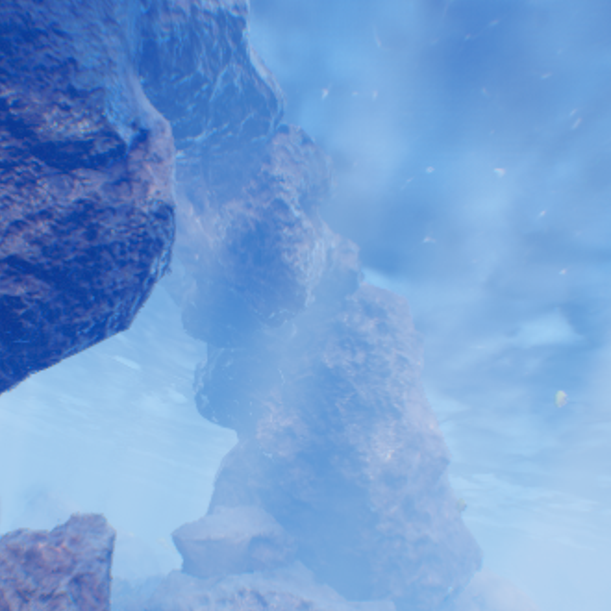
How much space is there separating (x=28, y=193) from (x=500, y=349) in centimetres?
1761

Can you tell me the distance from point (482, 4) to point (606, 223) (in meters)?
6.26

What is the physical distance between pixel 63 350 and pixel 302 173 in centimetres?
753

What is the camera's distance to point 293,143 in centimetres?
1343

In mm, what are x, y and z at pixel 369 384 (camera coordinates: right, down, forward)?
(1840, 2412, 17606)

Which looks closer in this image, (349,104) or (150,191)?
(150,191)

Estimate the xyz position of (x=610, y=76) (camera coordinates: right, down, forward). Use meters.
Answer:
(5.11, -3.76, 11.31)

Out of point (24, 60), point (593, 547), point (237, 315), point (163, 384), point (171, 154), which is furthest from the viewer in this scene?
point (593, 547)

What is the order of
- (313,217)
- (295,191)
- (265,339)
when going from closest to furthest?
(295,191) < (313,217) < (265,339)

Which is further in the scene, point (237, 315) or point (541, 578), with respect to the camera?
point (541, 578)

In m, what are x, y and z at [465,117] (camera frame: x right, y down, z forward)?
(3.07, -3.56, 12.66)

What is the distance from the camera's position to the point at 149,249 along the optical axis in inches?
300

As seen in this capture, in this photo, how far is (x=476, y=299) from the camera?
18.5 metres

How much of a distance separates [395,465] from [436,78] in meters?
10.2

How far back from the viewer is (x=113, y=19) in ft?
24.2

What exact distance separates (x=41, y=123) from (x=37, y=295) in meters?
1.84

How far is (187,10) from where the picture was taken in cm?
912

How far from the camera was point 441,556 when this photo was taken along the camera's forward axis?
20.4 metres

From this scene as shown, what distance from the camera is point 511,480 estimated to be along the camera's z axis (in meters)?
35.6

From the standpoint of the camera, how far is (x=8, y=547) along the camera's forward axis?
660 cm

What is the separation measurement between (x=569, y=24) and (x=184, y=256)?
9010 mm

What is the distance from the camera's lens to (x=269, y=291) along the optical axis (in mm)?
13819

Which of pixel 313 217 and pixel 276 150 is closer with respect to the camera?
pixel 276 150
